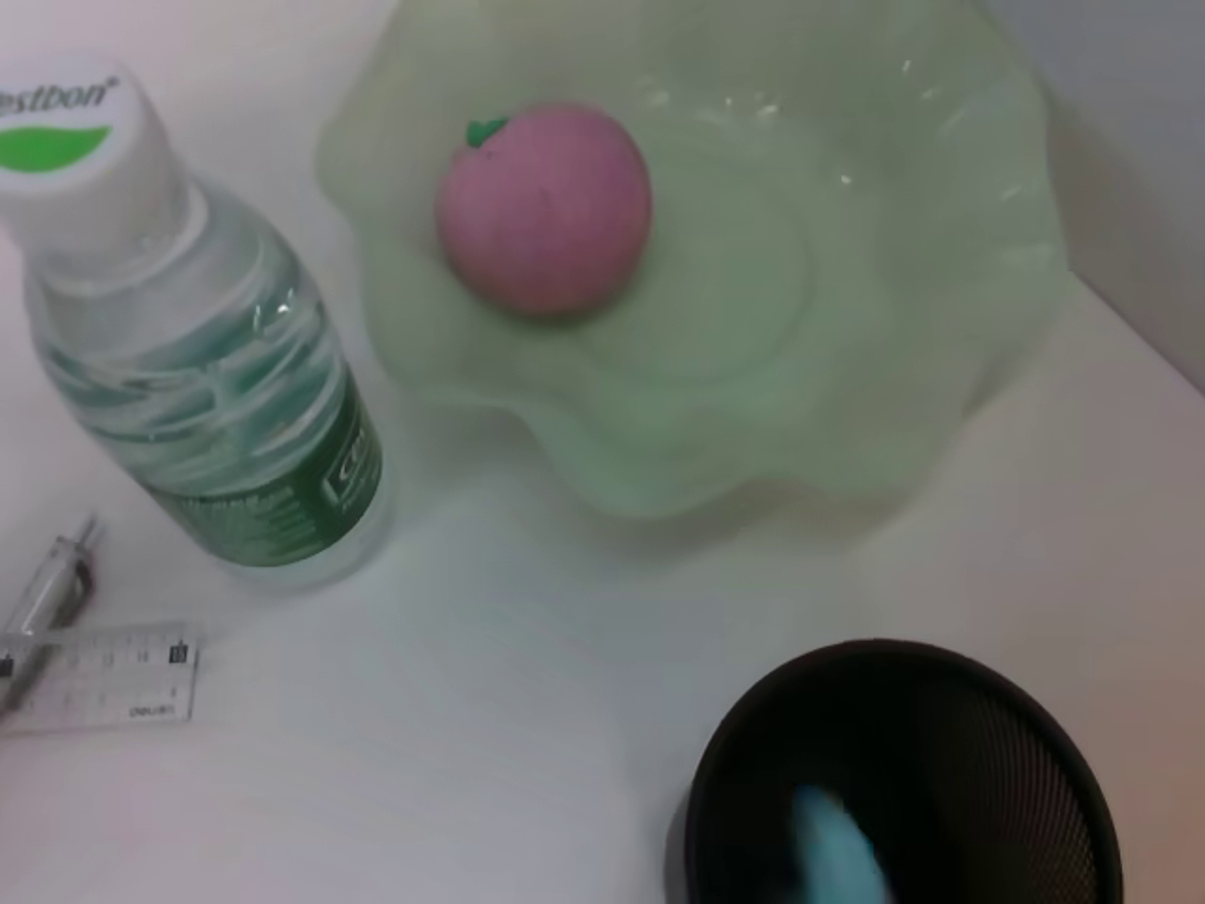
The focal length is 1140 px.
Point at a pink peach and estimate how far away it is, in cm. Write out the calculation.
Location: (546, 204)
Edges: (457, 272), (642, 160)
Span in the image = sqrt((642 - 457)^2 + (272 - 160)^2) = 216 px
Physical span: about 6.5 cm
Distance from the camera = focal length * physical span / span in the image = 1140 * 6.5 / 216 = 34.3 cm
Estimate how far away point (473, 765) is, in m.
0.320
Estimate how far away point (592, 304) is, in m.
0.361
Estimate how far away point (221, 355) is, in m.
0.232
